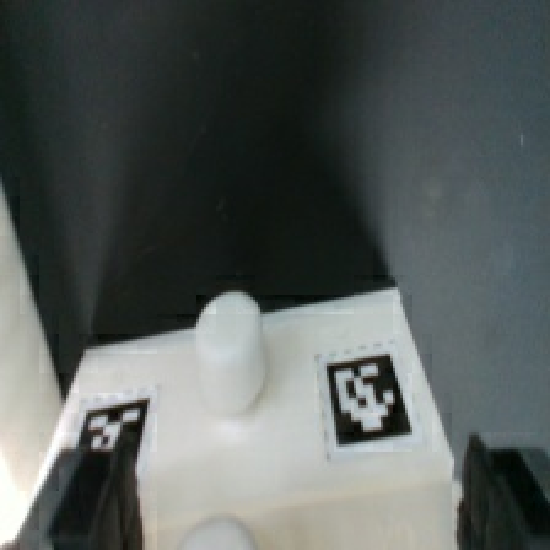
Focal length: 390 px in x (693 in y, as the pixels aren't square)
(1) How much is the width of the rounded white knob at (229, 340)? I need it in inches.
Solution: The span of the rounded white knob at (229, 340) from edge to edge is 0.7 inches.
